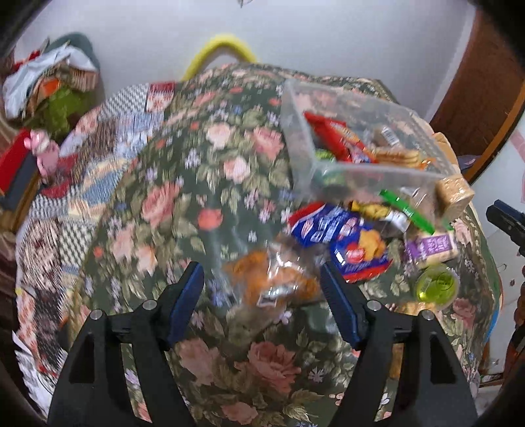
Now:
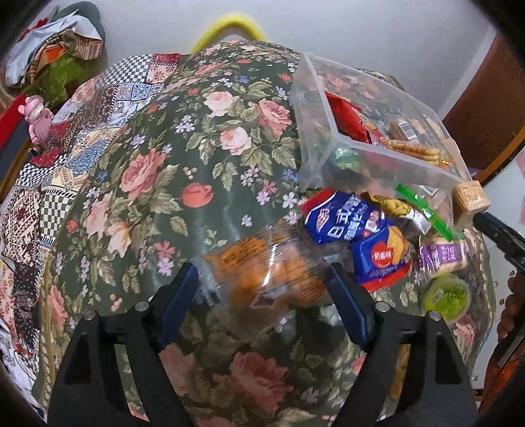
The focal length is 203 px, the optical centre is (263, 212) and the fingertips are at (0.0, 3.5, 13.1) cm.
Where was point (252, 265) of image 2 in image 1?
[256, 272]
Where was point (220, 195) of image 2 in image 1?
[229, 217]
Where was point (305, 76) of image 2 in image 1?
[290, 103]
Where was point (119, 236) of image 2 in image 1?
[146, 258]
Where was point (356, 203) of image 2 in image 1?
[338, 212]
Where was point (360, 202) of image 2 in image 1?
[342, 211]
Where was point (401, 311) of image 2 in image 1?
[393, 306]
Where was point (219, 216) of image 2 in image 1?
[229, 234]
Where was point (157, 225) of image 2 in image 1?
[180, 247]
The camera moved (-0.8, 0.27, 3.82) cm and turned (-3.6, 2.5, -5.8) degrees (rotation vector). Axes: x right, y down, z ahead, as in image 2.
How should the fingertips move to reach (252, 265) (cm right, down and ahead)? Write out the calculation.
Match in image 1: (256, 272)
Lens distortion: too large to triangulate
Depth by eye: about 12.2 cm
Right of the camera = (x - centre x) * depth / focal length = (252 - 263) * 12.2 / 203 = -0.7 cm
Down from the camera = (y - centre y) * depth / focal length = (265 - 212) * 12.2 / 203 = 3.2 cm
Offset = (right, down, depth) - fingertips = (-0.7, 3.2, 12.2) - (0.0, 3.5, 13.1) = (-0.7, -0.3, -0.9) cm
Would closing now pinch that exact spot? yes
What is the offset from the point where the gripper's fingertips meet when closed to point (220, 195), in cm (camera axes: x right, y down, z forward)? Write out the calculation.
Match in image 1: (229, 217)
Lens distortion: small
Corrected for the turn = (229, 217) rotated by (3.6, -2.5, 5.8) degrees = (220, 200)
Parallax in y = 200 - 195 = 5 px, too small to triangulate
Depth by eye: about 17.7 cm
Right of the camera = (x - centre x) * depth / focal length = (220 - 263) * 17.7 / 203 = -3.7 cm
Down from the camera = (y - centre y) * depth / focal length = (195 - 212) * 17.7 / 203 = -1.5 cm
Offset = (right, down, depth) - fingertips = (-3.7, -1.5, 17.7) - (0.0, 3.5, 13.1) = (-3.7, -5.0, 4.6) cm
Would closing now pinch that exact spot? no
